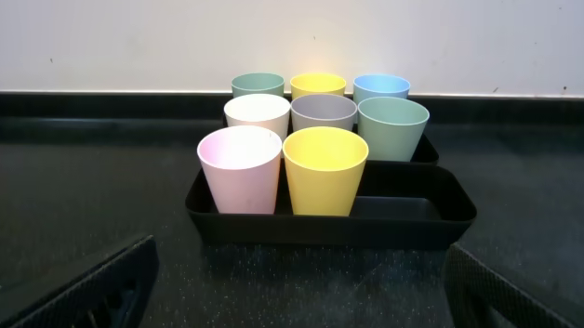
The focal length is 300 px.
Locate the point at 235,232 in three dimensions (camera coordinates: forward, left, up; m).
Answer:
(0.280, 0.053, -0.064)

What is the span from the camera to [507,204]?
0.343m

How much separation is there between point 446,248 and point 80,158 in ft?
1.566

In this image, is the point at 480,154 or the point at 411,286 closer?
the point at 411,286

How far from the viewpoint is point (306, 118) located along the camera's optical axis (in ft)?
1.093

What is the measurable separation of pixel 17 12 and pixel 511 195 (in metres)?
0.730

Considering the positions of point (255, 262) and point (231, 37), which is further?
point (231, 37)

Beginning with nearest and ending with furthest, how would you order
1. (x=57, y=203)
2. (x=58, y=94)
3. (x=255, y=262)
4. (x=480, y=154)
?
(x=255, y=262) < (x=57, y=203) < (x=480, y=154) < (x=58, y=94)

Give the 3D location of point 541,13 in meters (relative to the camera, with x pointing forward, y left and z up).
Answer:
(0.414, -0.338, 0.204)

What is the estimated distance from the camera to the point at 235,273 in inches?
10.42

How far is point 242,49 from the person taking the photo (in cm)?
46.6

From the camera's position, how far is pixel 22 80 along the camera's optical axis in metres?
0.496

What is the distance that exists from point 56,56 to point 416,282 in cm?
60.3

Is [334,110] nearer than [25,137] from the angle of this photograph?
Yes

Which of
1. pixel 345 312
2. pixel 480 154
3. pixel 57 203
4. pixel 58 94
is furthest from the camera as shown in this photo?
pixel 58 94

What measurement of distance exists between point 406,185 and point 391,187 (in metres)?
0.016

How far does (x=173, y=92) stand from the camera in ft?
1.648

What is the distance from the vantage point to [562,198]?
13.89 inches

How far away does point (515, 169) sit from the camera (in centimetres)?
40.1

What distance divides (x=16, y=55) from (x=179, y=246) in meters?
0.465

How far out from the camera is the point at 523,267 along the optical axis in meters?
0.272

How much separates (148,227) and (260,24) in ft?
1.058

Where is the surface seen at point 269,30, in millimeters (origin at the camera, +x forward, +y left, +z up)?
(449, 34, 201)
